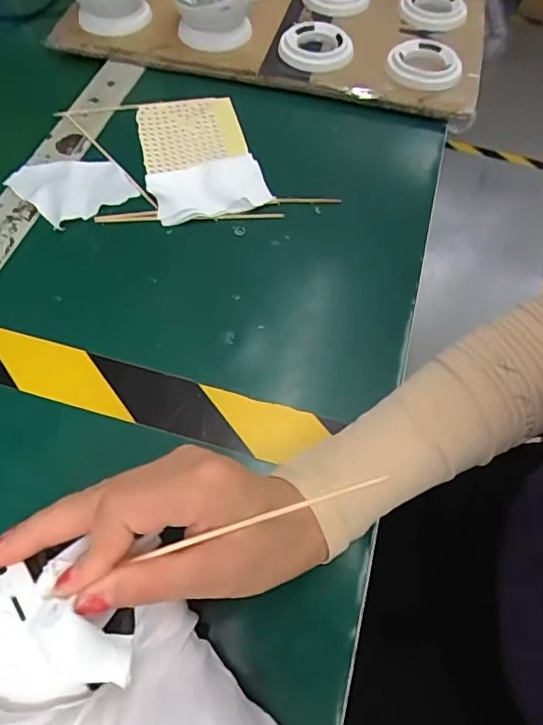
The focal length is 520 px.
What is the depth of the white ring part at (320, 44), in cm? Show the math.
Edges: (277, 47), (353, 47)
Physical span ≈ 7.2 cm
Apparent span = 353 - 277 = 76 px
Distance from the camera = focal length · physical span / apparent span = 520 · 7.2 / 76 = 49.3 cm
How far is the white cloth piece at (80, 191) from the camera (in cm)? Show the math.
Edges: (4, 182), (139, 194)
Physical span ≈ 10.9 cm
Apparent span = √((139 - 4)² + (194 - 182)²) = 136 px
Distance from the camera = focal length · physical span / apparent span = 520 · 10.9 / 136 = 41.7 cm
